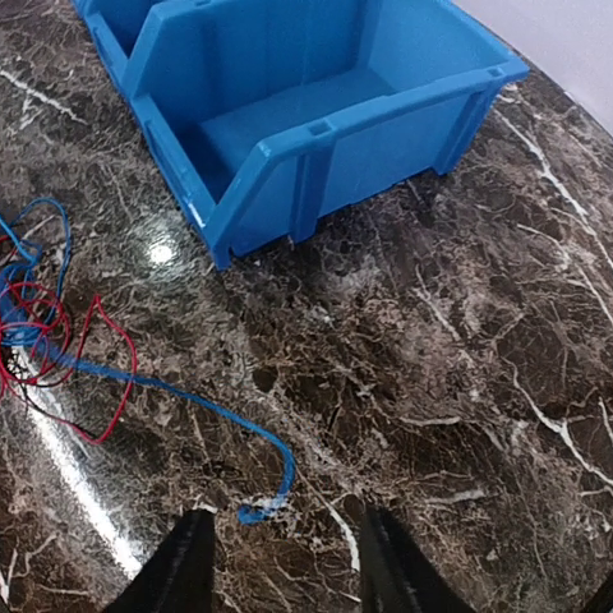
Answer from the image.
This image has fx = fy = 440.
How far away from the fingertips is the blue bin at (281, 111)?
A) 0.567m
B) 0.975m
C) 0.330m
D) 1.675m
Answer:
C
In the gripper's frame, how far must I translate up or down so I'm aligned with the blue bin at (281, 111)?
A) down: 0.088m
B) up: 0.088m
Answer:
B
